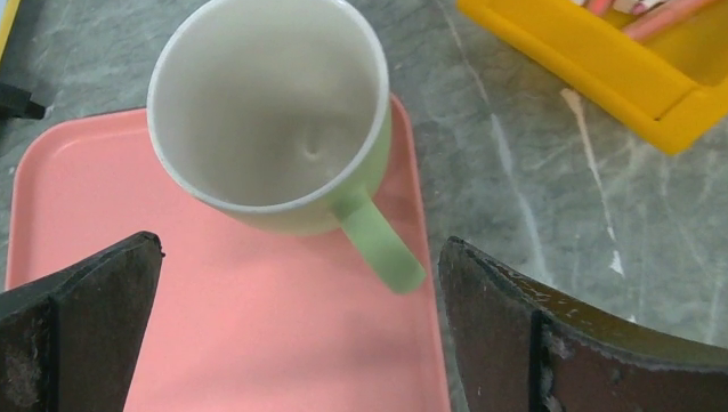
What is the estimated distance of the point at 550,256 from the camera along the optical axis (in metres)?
0.240

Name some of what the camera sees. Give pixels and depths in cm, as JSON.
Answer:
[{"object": "pink tray", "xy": [234, 363], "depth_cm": 23.8}, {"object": "pale green mug", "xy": [268, 101], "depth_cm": 21.3}]

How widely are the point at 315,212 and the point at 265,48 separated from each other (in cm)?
7.1

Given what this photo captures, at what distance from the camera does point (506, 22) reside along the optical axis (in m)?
0.230

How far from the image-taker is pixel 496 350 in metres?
0.105

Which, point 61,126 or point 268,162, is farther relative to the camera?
point 61,126

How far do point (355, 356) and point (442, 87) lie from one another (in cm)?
14.3

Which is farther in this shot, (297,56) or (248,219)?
(297,56)

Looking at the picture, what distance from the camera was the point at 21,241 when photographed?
25.5cm

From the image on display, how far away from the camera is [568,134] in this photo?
25.1cm

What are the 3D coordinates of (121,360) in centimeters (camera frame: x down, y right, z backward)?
(3.8, -6.0, -11.7)

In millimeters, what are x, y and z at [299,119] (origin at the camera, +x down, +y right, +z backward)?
(-42, -32, -236)

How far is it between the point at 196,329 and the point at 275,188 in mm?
81

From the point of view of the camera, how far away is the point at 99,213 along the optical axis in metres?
0.259

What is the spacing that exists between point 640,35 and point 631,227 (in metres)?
0.092

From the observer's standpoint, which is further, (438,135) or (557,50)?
(438,135)

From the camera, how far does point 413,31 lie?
10.61 inches

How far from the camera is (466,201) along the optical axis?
248mm
